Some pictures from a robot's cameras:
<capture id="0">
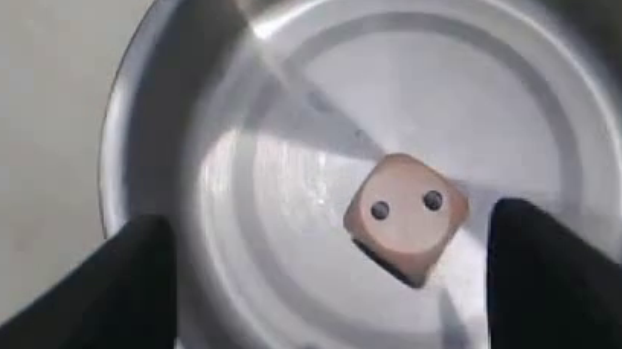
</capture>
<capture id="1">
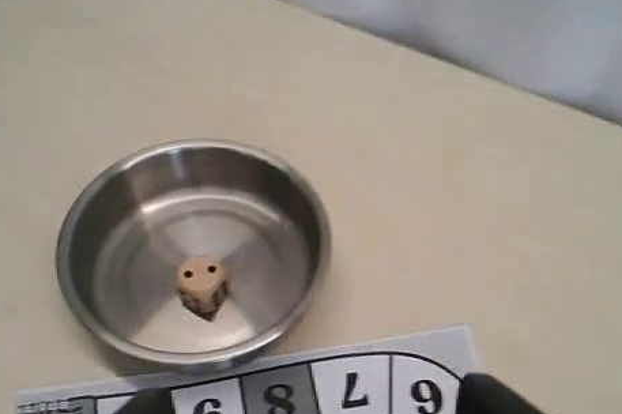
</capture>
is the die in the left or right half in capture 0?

Right.

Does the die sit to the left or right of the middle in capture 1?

Left.

